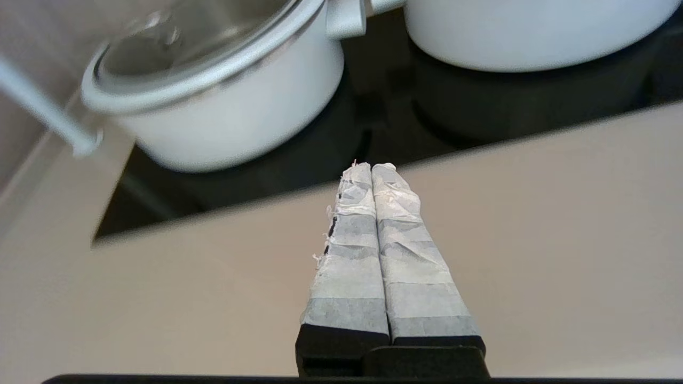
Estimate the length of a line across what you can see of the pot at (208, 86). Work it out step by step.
Physical size ≈ 29.6 cm
Edges: (81, 86), (336, 86)
Size in pixels = 336 - 81 = 255 px
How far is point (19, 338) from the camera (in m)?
0.346
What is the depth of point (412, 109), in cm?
39.8
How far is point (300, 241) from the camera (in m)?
0.326
